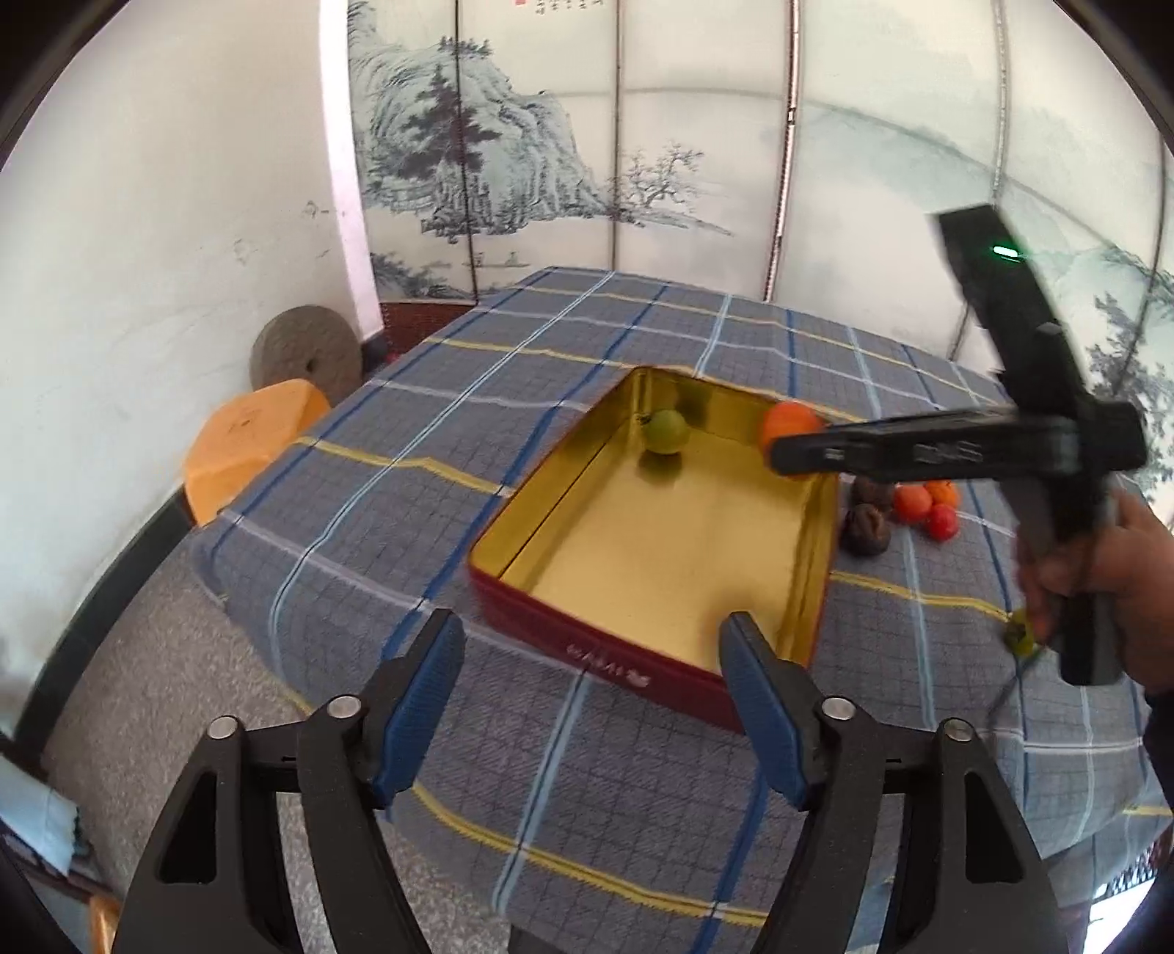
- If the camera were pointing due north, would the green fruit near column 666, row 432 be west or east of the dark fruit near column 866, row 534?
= west
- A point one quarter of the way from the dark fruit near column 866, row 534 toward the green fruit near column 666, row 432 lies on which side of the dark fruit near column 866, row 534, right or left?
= left
